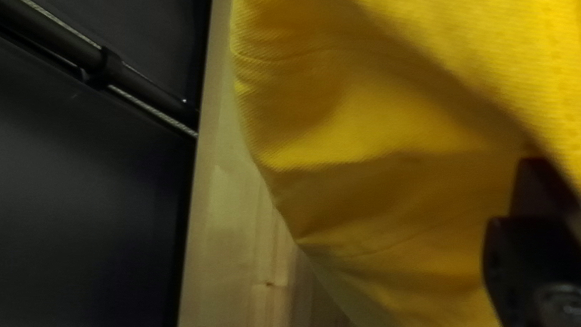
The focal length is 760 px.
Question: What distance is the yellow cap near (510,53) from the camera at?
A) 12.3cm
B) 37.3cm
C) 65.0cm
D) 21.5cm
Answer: A

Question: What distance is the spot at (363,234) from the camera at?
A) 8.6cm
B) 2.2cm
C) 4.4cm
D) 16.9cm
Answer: D

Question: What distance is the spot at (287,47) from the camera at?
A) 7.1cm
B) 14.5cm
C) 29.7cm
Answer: B

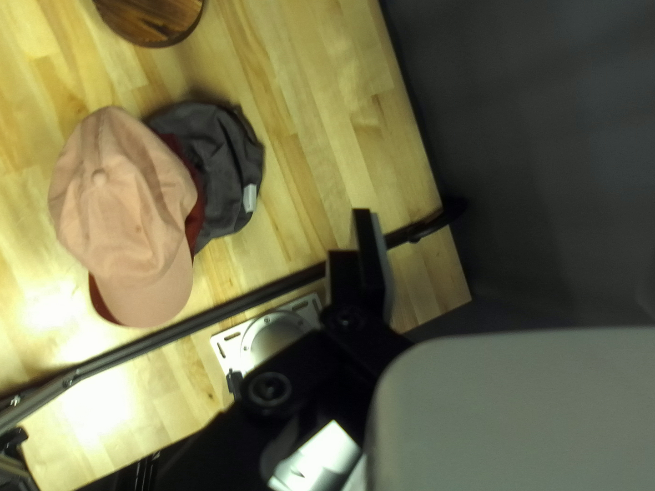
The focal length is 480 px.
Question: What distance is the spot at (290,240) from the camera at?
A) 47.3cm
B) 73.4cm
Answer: B

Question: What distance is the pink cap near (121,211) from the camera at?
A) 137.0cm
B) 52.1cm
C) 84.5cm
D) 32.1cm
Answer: B

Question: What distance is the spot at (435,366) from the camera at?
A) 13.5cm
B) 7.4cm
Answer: B

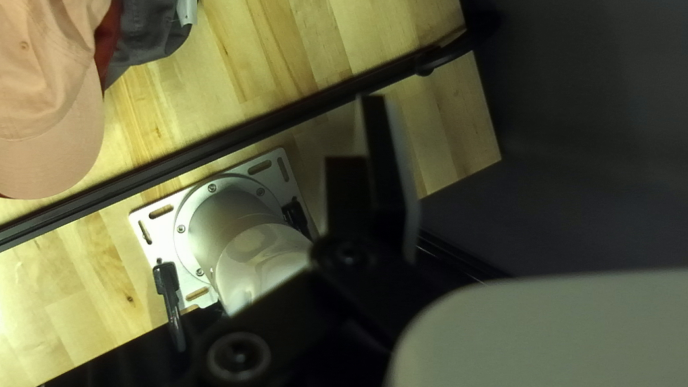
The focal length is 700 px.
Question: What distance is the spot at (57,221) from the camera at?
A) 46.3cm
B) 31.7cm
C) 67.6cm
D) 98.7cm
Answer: C

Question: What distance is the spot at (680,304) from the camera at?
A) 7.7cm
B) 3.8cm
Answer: A

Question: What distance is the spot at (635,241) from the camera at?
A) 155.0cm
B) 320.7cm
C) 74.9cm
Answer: C

